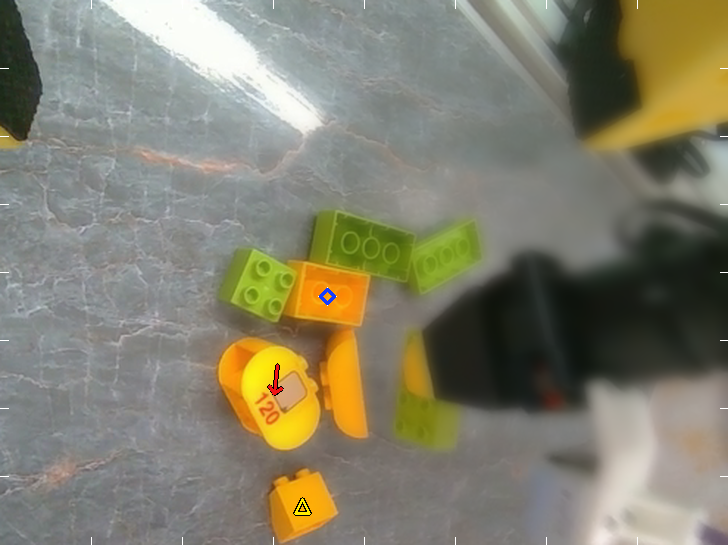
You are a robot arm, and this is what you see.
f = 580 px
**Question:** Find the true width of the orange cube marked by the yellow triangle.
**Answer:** Approximately 3.9 centimetres.

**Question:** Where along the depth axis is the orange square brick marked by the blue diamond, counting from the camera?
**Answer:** Approximately 33.5 centimetres.

